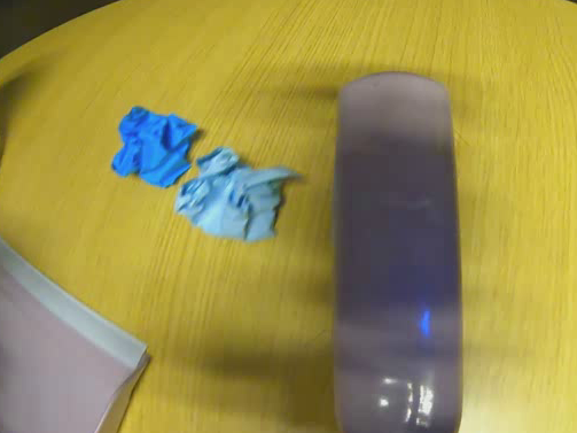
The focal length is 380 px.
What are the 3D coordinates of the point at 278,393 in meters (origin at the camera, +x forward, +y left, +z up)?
(0.154, 0.009, -0.092)

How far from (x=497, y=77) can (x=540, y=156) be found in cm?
7.5

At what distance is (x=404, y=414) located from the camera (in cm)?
7.4

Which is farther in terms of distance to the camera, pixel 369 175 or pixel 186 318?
pixel 186 318

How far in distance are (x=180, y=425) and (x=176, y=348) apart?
0.152 feet

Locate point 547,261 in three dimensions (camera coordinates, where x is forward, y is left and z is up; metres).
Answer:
(0.147, -0.126, -0.019)

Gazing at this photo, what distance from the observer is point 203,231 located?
19.5 centimetres

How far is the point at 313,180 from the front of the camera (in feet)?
0.635

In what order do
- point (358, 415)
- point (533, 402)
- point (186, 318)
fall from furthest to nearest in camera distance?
point (186, 318), point (533, 402), point (358, 415)

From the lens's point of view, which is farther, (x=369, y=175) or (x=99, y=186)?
(x=99, y=186)

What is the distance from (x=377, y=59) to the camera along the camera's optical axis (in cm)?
22.5

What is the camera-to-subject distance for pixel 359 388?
8.1cm

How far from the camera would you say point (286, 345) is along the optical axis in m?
0.162

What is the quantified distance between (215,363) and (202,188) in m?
0.101

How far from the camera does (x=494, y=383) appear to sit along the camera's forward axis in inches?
5.13

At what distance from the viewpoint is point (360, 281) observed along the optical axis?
90mm

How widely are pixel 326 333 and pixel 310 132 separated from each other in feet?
0.410

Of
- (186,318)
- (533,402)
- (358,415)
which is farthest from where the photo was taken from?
(186,318)

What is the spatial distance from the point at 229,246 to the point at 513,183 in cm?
15.3

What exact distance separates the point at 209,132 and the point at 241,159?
36mm

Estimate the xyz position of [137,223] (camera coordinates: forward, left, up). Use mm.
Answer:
(210, 92, 0)

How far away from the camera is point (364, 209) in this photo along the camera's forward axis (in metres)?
0.096

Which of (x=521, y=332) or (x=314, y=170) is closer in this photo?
(x=521, y=332)
